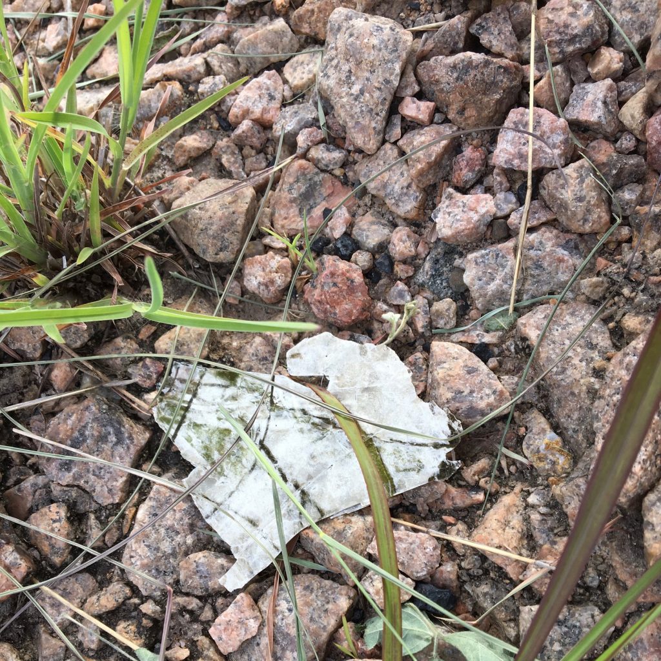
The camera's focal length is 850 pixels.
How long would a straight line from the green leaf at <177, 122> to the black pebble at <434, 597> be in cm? approx. 16.9cm
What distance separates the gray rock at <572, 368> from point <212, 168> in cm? approx. 15.3cm
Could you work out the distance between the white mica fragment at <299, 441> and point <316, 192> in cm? approx. 9.3cm
